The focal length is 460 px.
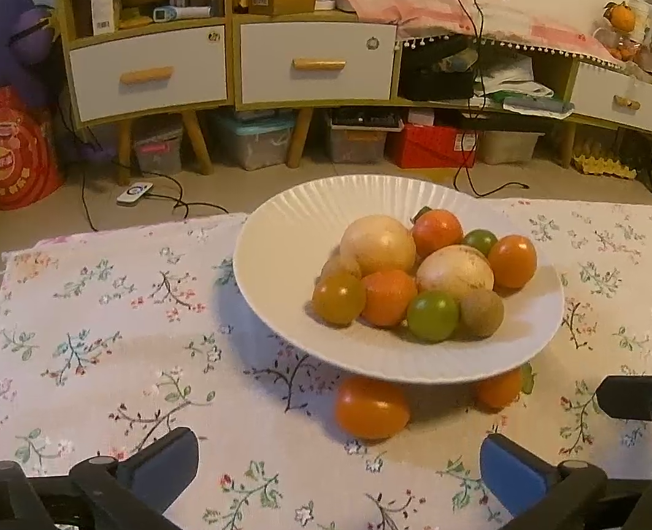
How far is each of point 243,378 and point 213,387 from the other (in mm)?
18

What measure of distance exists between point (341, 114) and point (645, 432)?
3.418 feet

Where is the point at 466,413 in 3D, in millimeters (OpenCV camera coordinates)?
(78, 81, 236)

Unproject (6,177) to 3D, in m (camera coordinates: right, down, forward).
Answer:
(-0.839, -0.263, 0.979)

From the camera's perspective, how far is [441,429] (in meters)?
0.23

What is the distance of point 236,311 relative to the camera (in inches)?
11.24

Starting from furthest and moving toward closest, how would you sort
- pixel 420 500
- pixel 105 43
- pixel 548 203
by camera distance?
1. pixel 105 43
2. pixel 548 203
3. pixel 420 500

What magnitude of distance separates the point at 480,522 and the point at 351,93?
3.349 feet

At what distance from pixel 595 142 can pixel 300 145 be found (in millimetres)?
988

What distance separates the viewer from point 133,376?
241 millimetres

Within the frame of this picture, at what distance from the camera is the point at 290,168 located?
117.1 cm

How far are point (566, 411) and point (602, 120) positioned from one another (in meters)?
1.30

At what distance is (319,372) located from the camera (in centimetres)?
25.3

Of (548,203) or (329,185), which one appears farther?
(548,203)

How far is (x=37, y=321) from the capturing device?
10.69 inches

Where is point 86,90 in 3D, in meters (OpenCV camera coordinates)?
(-0.547, -0.420, 0.896)

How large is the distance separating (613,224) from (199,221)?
1.352 feet

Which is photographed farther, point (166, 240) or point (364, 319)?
point (166, 240)

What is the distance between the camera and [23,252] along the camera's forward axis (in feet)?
1.10

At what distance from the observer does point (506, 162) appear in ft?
4.18

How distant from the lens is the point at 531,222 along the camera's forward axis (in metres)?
0.40

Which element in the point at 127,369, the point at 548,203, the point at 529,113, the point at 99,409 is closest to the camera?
the point at 99,409

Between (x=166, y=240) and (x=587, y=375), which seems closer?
(x=587, y=375)
